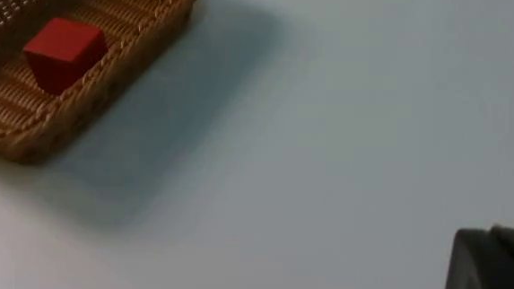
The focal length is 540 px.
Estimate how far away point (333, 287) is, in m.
0.410
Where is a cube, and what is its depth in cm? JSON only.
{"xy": [64, 52], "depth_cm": 49.3}
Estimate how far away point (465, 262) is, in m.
0.110
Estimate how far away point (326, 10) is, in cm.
63.0
